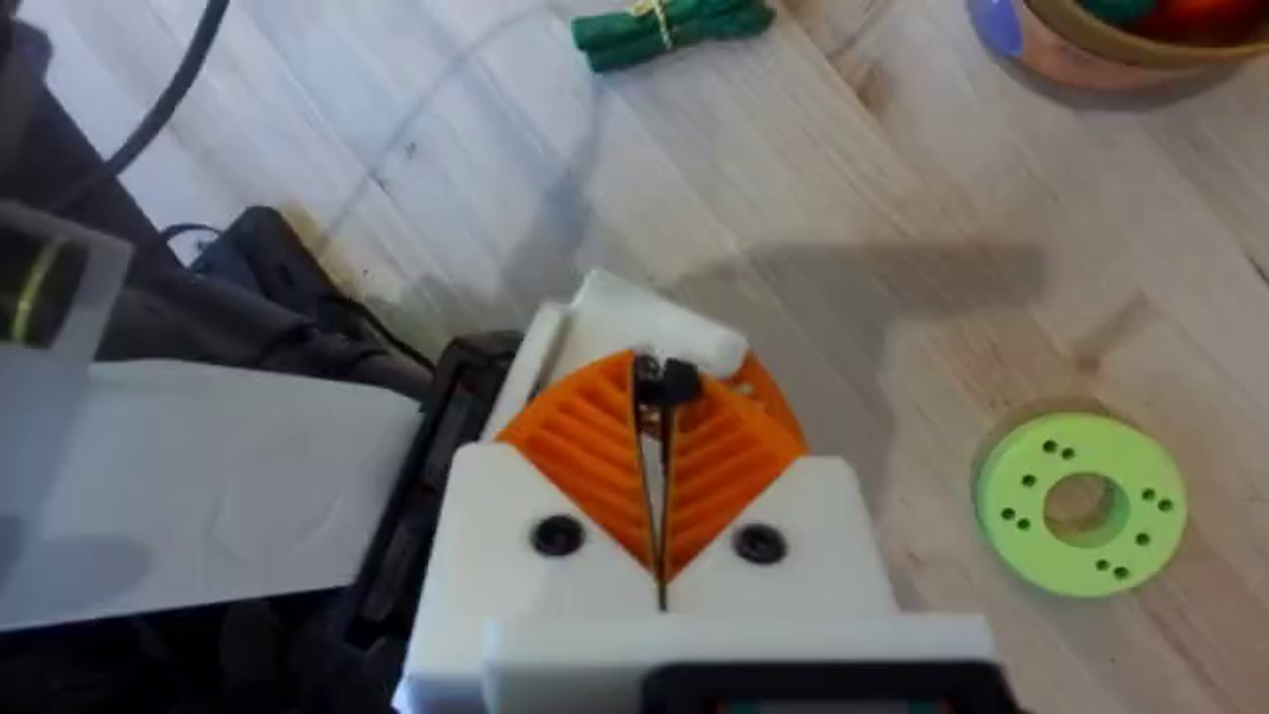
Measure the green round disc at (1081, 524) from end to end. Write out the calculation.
Physical size: about 8.9 cm
Endpoints: (1081, 413), (1081, 595)
Size in the image = 595 - 413 = 182 px
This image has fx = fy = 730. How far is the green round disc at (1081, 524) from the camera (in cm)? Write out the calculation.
Distance = focal length * physical size / size in the image = 730 * 8.9 / 182 = 35.7 cm
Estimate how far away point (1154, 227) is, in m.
0.343
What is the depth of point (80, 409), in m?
0.138
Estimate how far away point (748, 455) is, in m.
0.166
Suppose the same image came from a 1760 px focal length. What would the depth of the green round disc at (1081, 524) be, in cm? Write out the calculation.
Distance = focal length * physical size / size in the image = 1760 * 8.9 / 182 = 86.1 cm
